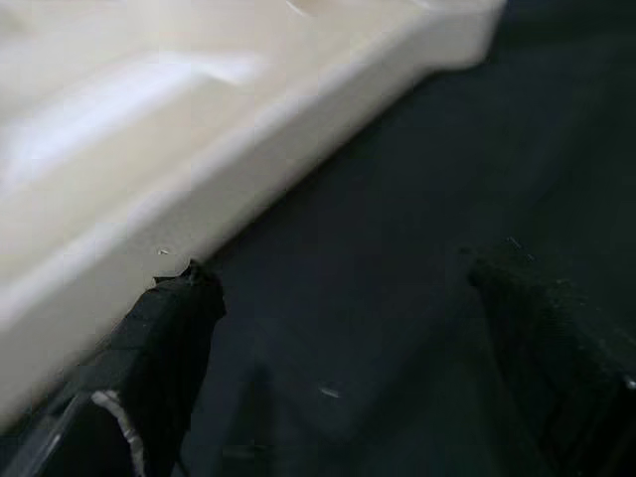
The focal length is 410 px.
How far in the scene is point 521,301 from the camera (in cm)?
7.9

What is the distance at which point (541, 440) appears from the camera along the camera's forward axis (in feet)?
0.23

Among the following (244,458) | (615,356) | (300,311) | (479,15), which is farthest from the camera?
(479,15)

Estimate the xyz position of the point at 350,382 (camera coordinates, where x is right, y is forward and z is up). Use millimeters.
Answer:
(9, 126, -44)

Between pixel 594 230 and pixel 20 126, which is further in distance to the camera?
pixel 20 126

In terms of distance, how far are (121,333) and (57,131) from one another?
20.5cm

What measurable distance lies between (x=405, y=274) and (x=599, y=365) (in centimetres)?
8.8

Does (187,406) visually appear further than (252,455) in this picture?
No

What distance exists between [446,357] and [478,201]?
0.231 ft

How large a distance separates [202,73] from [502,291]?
0.747 feet

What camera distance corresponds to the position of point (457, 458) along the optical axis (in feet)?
0.36

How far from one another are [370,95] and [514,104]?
7.4 centimetres

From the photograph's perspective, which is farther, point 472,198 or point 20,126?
point 20,126

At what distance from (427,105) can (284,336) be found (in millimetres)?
140

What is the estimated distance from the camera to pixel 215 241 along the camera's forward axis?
0.16 m

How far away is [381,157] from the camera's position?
18.5 centimetres

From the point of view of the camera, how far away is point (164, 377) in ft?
0.23

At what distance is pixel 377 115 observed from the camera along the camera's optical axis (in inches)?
8.01

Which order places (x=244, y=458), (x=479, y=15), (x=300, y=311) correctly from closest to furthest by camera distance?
(x=244, y=458), (x=300, y=311), (x=479, y=15)

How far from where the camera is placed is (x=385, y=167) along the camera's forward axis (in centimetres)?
18.1

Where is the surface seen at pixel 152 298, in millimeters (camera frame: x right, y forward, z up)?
(-33, 79, -11)

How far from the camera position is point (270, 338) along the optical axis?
136mm

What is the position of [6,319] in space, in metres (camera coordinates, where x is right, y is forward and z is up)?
(-0.087, 0.111, -0.022)
